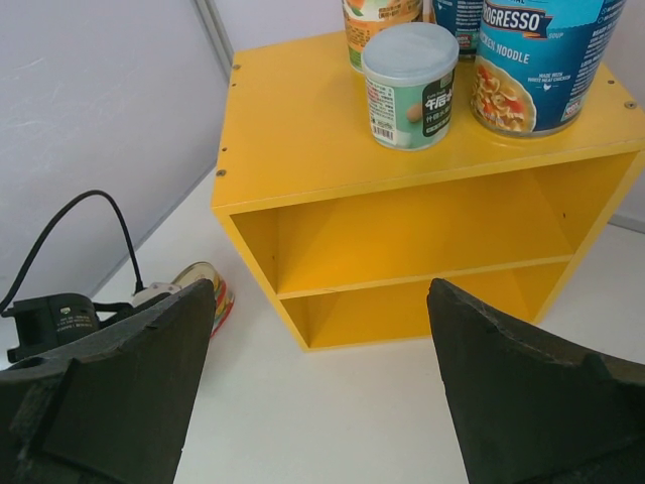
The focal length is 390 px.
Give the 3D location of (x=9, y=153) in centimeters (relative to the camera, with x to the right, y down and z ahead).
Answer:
(-48.6, -13.5, 59.9)

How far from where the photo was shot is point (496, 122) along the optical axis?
30.4 centimetres

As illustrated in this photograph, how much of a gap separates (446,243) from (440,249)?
0.43 inches

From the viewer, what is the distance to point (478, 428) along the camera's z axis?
0.340 feet

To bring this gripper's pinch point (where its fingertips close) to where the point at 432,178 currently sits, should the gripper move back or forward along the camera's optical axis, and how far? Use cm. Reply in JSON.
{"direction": "forward", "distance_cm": 15.8}

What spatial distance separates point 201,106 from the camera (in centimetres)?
87.3

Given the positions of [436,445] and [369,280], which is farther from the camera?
[436,445]

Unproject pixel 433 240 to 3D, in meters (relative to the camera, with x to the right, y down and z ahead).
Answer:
(0.125, -0.001, 0.455)

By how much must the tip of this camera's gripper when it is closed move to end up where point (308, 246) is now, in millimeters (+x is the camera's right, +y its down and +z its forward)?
(-19, -11, 330)

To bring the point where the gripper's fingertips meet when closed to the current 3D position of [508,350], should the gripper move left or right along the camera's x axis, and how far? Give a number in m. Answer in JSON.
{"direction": "right", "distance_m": 0.042}

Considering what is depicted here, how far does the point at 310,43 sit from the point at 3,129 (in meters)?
0.489

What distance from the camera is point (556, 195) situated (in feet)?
1.419

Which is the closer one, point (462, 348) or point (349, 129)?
point (462, 348)

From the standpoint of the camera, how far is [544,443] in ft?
0.239

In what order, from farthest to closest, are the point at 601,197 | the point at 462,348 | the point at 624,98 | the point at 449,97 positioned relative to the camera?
the point at 601,197 > the point at 624,98 > the point at 449,97 > the point at 462,348

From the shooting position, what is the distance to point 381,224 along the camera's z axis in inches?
18.90

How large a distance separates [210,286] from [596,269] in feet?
2.097

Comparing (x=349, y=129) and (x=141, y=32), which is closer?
(x=349, y=129)

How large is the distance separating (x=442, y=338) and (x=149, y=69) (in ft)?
2.620

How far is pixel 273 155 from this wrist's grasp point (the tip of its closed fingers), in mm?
218

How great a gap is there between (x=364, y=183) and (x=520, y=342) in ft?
0.761

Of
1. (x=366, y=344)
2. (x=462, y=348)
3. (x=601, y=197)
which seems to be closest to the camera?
(x=462, y=348)

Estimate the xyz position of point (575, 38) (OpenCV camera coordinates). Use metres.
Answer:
(0.153, -0.124, 0.238)

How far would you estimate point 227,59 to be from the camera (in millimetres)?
862

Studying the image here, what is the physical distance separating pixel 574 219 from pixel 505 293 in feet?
0.715

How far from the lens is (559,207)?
1.405 ft

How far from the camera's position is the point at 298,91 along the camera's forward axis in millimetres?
391
